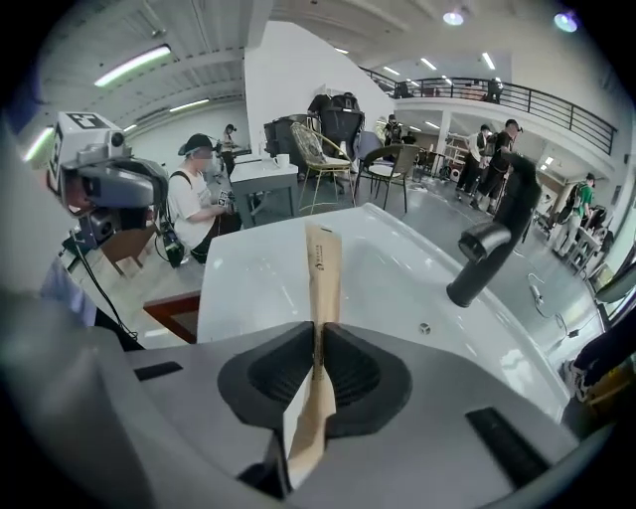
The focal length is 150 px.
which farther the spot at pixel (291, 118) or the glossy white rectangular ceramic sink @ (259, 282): the spot at pixel (291, 118)
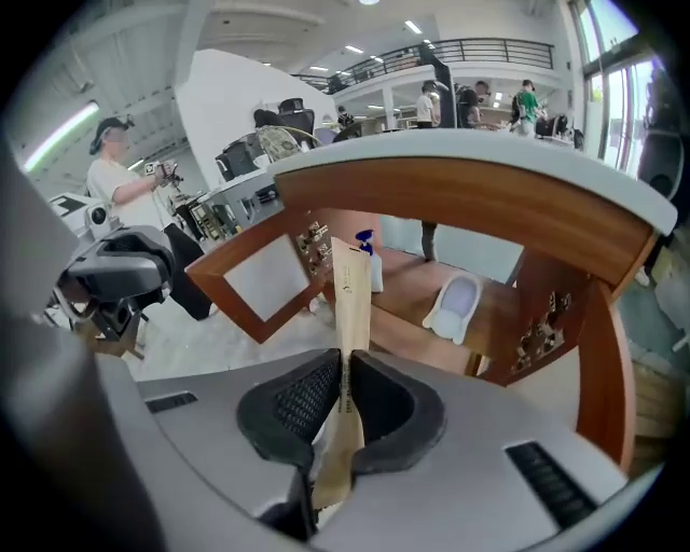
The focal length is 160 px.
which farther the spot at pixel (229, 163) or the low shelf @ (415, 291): the spot at pixel (229, 163)
